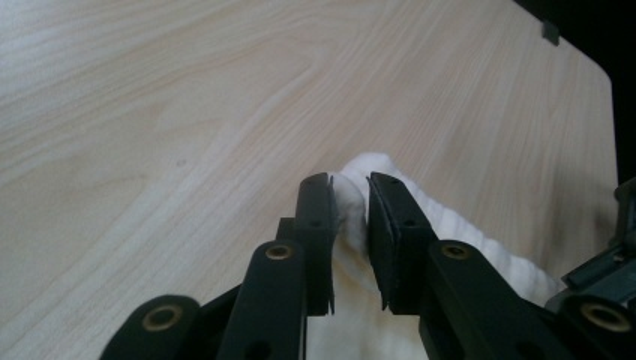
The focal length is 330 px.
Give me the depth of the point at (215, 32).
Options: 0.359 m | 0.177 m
0.177 m
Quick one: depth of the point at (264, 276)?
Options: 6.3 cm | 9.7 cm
6.3 cm
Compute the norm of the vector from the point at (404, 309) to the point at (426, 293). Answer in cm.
0.9 cm
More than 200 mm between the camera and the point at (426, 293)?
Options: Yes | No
No
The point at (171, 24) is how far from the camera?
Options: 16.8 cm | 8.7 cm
16.8 cm
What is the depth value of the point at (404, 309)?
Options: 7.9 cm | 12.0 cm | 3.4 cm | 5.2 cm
7.9 cm
